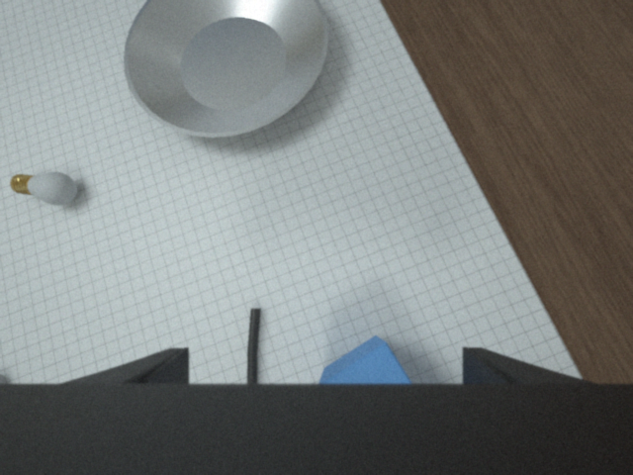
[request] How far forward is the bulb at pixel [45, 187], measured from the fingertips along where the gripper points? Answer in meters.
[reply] 0.102m in the pointing direction.
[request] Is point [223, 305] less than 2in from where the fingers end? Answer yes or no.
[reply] no
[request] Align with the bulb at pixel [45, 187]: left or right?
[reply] It's left for the bulb at pixel [45, 187].
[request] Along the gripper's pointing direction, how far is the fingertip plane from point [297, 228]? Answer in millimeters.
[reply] About 109mm.
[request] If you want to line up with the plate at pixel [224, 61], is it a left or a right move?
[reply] Left, I think.
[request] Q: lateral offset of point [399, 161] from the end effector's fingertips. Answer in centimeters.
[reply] I'd say 5.1cm right.
